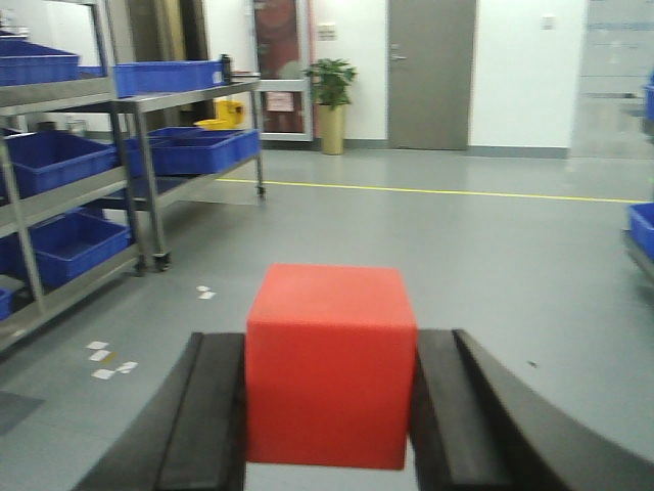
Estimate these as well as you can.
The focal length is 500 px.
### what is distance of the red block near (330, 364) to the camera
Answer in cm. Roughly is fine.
12 cm

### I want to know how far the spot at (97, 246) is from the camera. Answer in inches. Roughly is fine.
87 in

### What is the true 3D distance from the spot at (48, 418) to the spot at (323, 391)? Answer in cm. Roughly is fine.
178 cm

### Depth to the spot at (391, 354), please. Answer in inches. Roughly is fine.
4 in

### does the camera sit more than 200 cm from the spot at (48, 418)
no

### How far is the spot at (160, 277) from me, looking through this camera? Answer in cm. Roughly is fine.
250 cm

